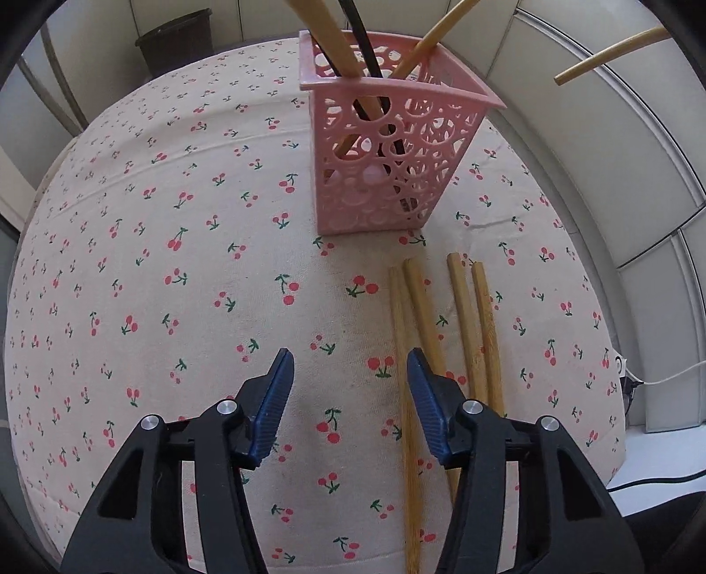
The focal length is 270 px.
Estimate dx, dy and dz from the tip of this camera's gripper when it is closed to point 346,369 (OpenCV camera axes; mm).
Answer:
(-3, 7, 7)

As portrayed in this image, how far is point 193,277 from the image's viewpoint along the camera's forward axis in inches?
5.80

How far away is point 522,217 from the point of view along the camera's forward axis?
0.186 metres

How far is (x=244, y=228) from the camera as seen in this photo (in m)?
0.161

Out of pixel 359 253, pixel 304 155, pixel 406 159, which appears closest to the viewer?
pixel 406 159

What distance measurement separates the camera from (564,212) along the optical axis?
565 mm

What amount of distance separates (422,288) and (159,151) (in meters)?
0.259

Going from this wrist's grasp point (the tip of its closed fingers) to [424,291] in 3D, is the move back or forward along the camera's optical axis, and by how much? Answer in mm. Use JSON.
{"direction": "forward", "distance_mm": 25}

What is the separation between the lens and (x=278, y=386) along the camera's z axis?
9.7 cm

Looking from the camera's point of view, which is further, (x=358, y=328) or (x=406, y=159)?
(x=358, y=328)

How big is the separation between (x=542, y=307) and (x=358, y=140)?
0.540ft

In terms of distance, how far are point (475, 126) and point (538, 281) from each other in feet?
0.431

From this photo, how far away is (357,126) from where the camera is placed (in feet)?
0.286

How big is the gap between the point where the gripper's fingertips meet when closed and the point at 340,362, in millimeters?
11

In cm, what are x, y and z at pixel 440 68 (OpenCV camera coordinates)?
(4.6, -11.5, 10.2)

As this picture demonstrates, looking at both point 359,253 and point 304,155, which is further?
point 304,155

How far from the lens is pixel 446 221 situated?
6.93 inches

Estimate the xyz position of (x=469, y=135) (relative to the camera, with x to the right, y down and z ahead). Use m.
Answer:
(0.050, -0.065, 0.095)

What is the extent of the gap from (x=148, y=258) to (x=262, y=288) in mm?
92

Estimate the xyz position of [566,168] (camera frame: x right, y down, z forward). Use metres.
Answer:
(0.567, -0.318, 0.504)

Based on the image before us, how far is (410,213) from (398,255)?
26 millimetres

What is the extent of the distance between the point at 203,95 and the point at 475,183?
292mm

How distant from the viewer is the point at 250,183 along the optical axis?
17.4cm

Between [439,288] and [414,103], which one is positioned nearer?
[414,103]

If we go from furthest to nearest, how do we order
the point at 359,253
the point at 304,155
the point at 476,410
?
1. the point at 304,155
2. the point at 359,253
3. the point at 476,410

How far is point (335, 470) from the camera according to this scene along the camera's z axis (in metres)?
0.118

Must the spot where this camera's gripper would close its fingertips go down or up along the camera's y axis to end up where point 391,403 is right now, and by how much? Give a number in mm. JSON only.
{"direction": "down", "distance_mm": 25}
